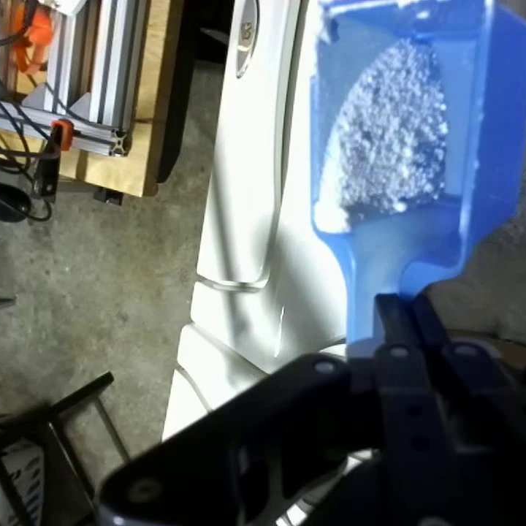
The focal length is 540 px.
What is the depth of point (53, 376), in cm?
186.0
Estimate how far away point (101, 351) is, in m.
1.769
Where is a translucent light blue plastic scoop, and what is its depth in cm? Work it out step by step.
Location: (424, 63)
Opposite edges: (312, 177), (519, 177)
Size in pixels = 519 - 312 = 207 px
Actual size ≈ 6.6 cm
Distance from the camera = focal length · actual size / size in pixels = 540 · 6.6 / 207 = 17.2 cm
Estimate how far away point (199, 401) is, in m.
0.657
